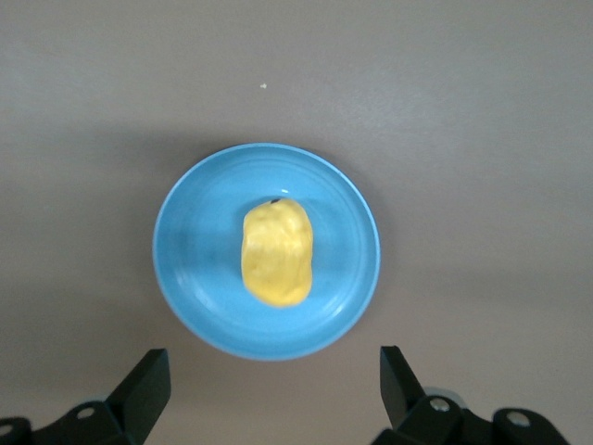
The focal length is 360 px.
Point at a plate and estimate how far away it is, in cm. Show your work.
Pixel: (198, 231)
Edge pixels: (153, 251), (379, 251)
Apparent span = 379 − 153 = 226 px
Physical span ≈ 19.5 cm
Distance from the camera = focal length × physical span ÷ apparent span = 360 × 19.5 ÷ 226 = 31.1 cm
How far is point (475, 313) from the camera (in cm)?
33.6
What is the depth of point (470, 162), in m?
0.305
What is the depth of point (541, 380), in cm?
34.9
